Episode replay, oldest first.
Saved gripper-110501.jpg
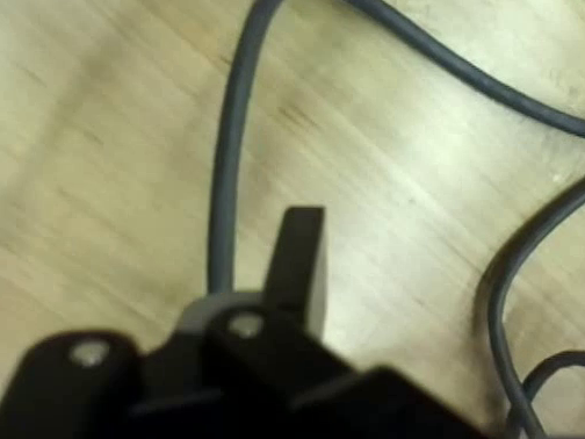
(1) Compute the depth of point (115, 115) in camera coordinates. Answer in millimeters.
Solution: ~250 mm
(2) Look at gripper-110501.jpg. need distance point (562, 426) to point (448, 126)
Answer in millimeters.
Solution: ~120 mm
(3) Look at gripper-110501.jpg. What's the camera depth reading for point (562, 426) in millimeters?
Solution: ~305 mm
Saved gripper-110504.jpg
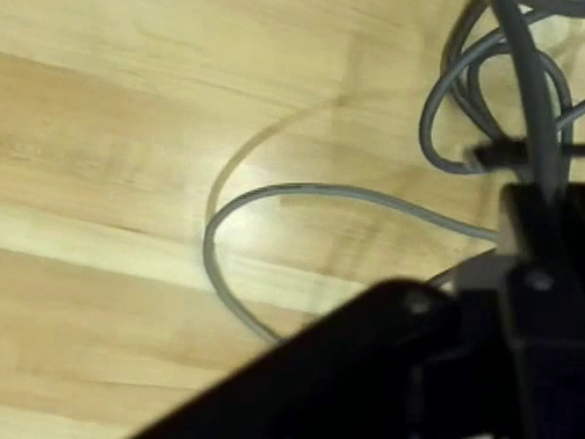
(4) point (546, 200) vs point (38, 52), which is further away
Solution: Point (38, 52)
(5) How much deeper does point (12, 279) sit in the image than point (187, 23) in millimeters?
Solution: ~65 mm
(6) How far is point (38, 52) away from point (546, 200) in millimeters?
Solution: ~302 mm
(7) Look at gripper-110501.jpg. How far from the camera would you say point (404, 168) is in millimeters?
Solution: ~272 mm
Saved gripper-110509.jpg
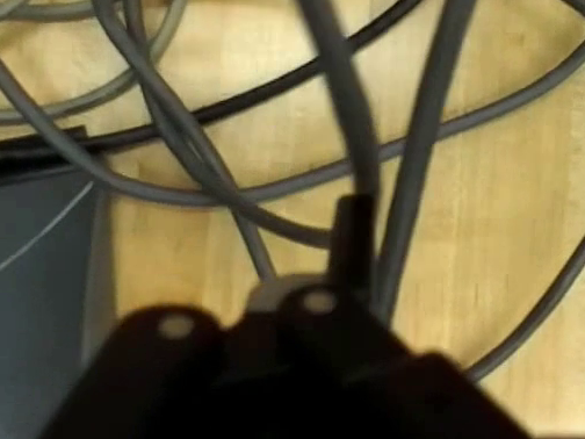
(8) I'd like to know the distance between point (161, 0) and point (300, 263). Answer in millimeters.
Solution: ~108 mm
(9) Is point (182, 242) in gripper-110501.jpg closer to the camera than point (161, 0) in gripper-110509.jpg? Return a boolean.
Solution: True
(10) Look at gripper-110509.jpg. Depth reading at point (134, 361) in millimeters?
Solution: ~108 mm
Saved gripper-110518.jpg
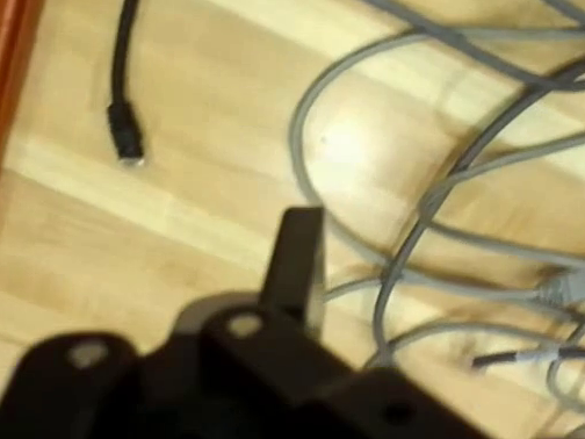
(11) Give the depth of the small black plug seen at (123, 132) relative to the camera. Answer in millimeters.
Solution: ~413 mm
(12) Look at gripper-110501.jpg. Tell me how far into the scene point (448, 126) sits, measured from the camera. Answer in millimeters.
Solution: ~272 mm
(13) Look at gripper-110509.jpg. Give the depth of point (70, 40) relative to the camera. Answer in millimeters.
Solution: ~313 mm
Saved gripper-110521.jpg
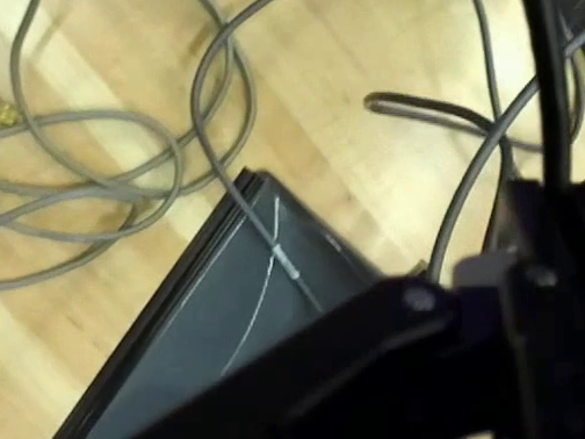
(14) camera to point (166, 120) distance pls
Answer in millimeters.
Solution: ~553 mm
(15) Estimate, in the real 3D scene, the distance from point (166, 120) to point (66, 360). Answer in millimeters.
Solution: ~162 mm
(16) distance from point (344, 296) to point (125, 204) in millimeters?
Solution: ~155 mm
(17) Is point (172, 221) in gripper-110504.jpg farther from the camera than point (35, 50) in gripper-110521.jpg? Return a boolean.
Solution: False
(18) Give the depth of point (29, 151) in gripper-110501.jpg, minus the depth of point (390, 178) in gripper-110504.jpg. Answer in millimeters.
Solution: -189 mm
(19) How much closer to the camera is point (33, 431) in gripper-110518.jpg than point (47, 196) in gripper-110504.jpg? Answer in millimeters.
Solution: 339 mm
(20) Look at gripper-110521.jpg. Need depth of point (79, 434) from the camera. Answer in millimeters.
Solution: ~567 mm
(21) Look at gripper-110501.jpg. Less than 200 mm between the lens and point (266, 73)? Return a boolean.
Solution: False
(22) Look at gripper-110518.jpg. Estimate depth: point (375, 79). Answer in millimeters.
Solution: ~389 mm
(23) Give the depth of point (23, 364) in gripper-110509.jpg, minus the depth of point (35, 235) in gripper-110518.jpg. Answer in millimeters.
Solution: -165 mm
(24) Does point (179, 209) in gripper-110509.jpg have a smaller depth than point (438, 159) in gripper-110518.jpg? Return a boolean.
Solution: True
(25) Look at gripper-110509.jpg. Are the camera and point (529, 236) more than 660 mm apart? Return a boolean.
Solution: False
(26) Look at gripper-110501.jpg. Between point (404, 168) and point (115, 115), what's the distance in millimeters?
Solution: ~90 mm
